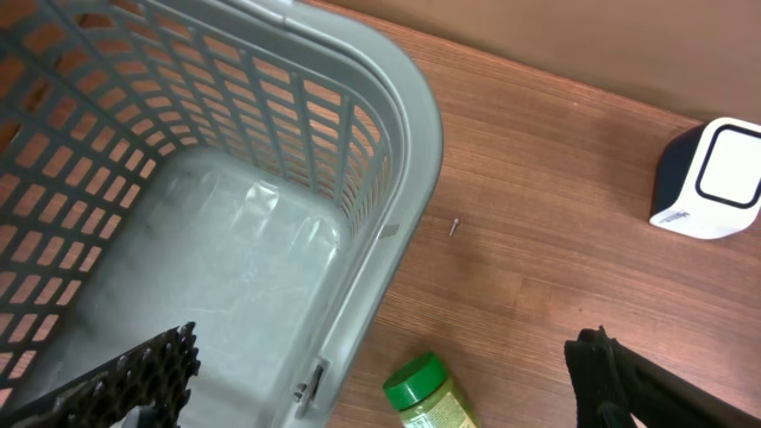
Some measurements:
Q: how far are the fingertips from the grey basket near column 220, row 125? Report lengths in centimeters. No need to be exact. Reply in plain English.
About 33 cm from the grey basket near column 220, row 125.

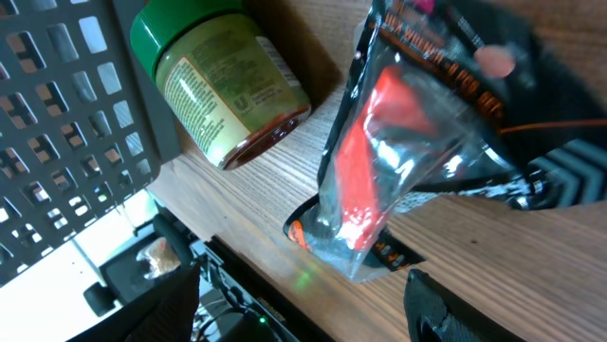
Q: how far are the fingertips from the grey basket near column 82, row 157? Report lengths in centimeters. No need to be exact. Reply in plain English.
About 27 cm from the grey basket near column 82, row 157.

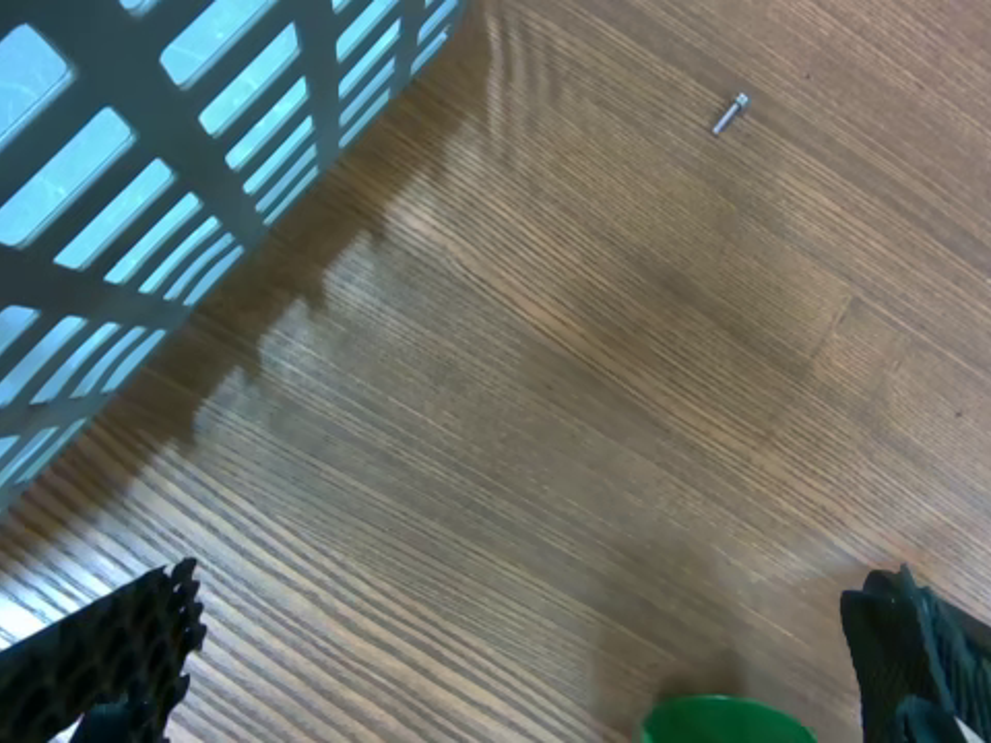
Q: how far are the fingertips from the grey basket near column 100, row 135? Report lengths in centimeters. No need to be exact. Reply in plain English.
About 9 cm from the grey basket near column 100, row 135.

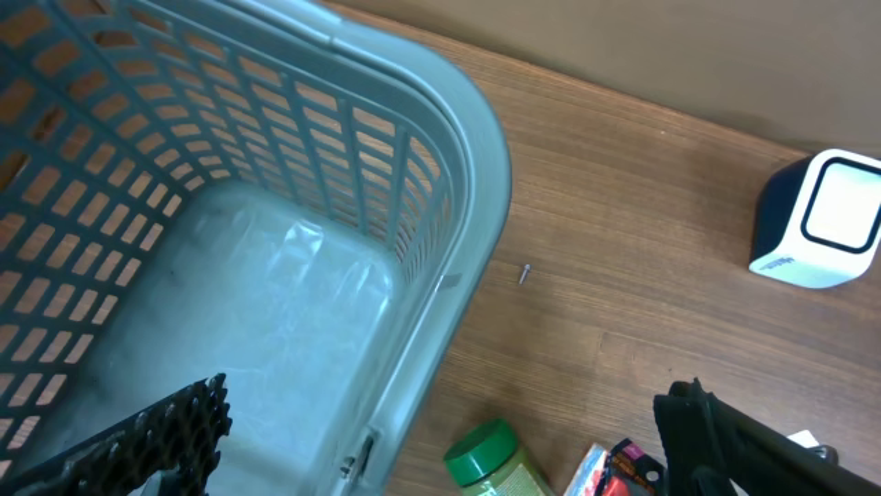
Q: how far are the fingertips from the grey basket near column 197, row 110? Report lengths in centimeters. No need to be exact. Reply in plain English.
About 32 cm from the grey basket near column 197, row 110.

